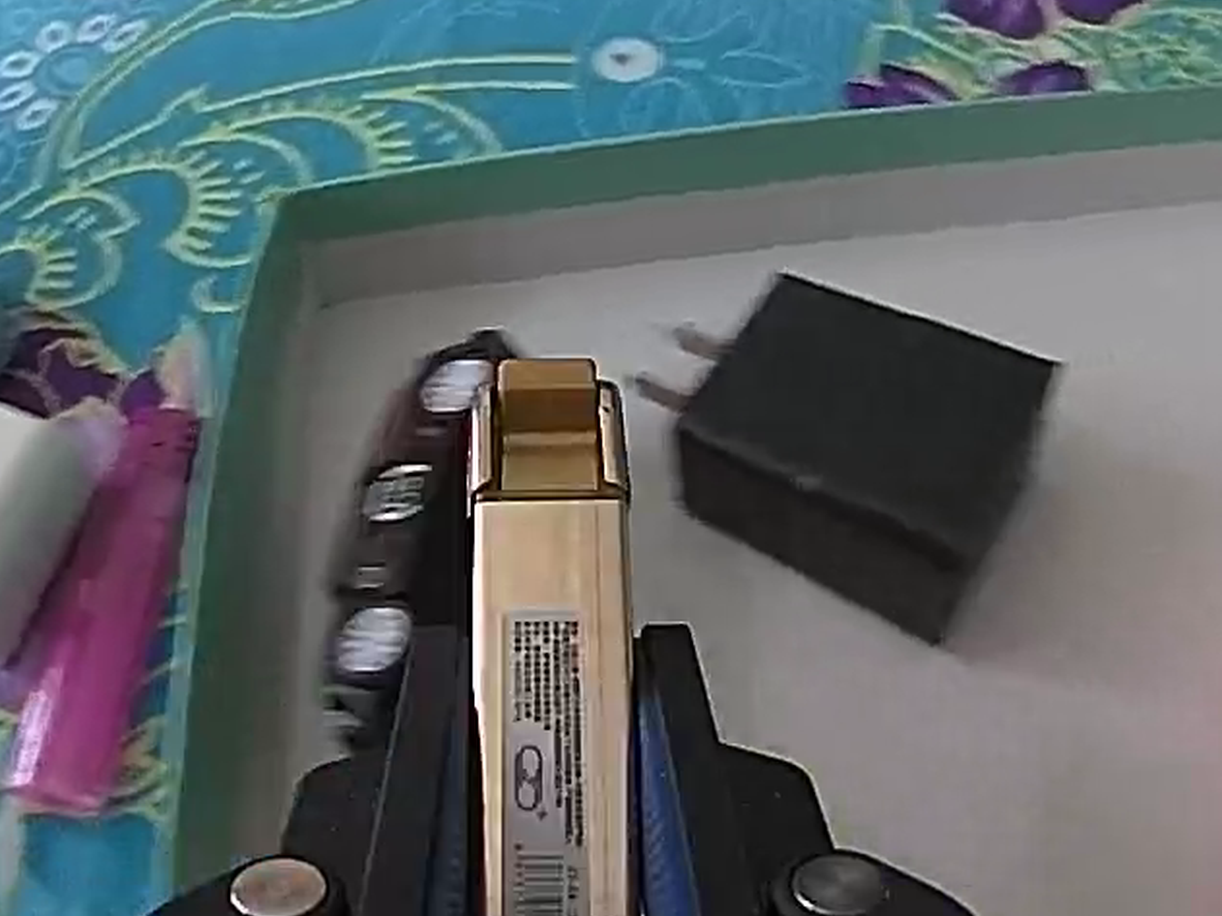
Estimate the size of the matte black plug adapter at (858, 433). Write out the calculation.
Actual size ≈ 4.5 cm
Endpoints: (788, 566), (921, 316)
Apparent size = √((921 - 788)² + (566 - 316)²) = 283 px
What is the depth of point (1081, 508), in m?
0.189
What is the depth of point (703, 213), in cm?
22.8
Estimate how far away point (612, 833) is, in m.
0.099
